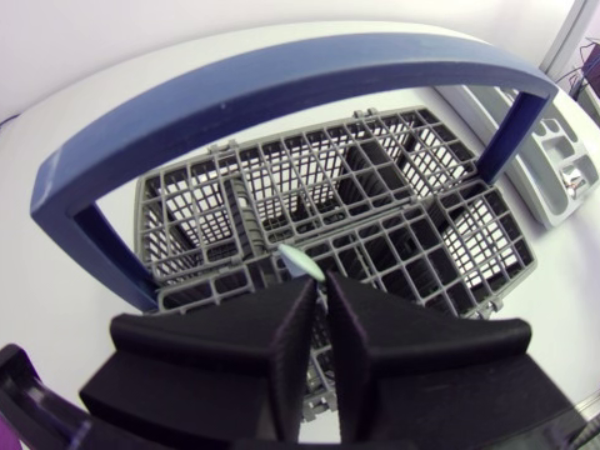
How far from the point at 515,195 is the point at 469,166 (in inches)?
8.79

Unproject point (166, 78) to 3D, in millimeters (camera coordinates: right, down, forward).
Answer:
(-226, -236, 387)

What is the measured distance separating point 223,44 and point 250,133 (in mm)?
260

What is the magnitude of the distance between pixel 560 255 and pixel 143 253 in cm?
45.5

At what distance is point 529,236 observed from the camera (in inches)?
10.86

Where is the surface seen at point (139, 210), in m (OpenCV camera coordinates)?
(-0.092, -0.007, 0.144)

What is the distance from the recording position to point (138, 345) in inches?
1.57

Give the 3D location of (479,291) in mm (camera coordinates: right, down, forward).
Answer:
(99, 40, 133)

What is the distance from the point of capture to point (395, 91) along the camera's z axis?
38.6 centimetres

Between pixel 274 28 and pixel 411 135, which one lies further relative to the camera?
pixel 274 28

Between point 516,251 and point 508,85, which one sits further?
point 516,251

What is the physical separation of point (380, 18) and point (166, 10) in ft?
1.615

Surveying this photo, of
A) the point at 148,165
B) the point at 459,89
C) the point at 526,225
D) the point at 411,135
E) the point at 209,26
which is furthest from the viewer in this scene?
the point at 209,26

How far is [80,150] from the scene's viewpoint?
0.046 m

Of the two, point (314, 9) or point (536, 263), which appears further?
point (314, 9)

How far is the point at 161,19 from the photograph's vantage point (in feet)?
1.282

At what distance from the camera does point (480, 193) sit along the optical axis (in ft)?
0.526

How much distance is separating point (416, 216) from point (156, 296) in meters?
0.141

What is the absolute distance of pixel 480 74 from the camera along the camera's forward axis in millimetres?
60

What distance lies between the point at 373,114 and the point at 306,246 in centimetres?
11.1

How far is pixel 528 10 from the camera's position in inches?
20.82

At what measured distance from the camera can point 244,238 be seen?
0.142 meters

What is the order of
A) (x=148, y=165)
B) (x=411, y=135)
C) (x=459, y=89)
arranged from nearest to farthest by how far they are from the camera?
(x=148, y=165) < (x=411, y=135) < (x=459, y=89)
